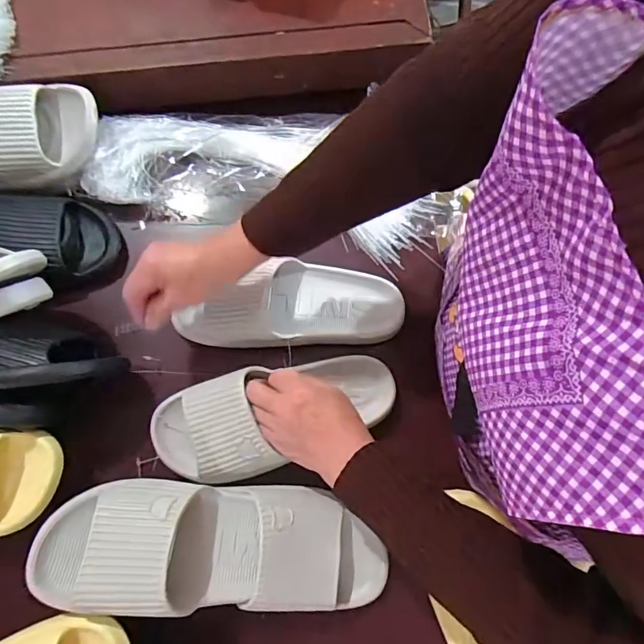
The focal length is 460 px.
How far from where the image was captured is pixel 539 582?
292 millimetres

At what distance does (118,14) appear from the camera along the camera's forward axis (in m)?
0.55

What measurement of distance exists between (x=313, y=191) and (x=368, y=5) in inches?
13.36

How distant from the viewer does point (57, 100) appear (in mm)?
535

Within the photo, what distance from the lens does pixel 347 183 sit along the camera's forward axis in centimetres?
37.2

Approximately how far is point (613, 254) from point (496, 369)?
0.286ft

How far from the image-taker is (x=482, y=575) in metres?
0.32

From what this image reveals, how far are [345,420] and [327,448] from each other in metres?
0.03

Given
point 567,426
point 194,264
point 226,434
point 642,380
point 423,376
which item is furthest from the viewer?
point 423,376

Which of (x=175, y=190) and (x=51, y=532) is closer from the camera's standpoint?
(x=51, y=532)

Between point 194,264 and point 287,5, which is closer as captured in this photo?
point 194,264

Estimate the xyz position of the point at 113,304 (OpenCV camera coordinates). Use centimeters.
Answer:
(-24.8, -2.1, 54.8)

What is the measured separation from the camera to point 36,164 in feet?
1.71

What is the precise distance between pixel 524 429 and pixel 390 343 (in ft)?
0.96

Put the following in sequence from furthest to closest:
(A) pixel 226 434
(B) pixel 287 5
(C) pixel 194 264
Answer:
(B) pixel 287 5, (A) pixel 226 434, (C) pixel 194 264

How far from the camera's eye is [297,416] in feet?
1.38

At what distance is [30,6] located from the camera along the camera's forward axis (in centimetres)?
55.4

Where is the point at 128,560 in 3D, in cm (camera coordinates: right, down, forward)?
(-16.6, 20.5, 39.5)

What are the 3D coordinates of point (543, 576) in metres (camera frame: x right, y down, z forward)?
(0.140, 0.161, 0.290)

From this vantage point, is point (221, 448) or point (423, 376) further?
point (423, 376)

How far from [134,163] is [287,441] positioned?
0.38m

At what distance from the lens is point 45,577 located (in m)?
0.39

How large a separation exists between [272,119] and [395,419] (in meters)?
0.39
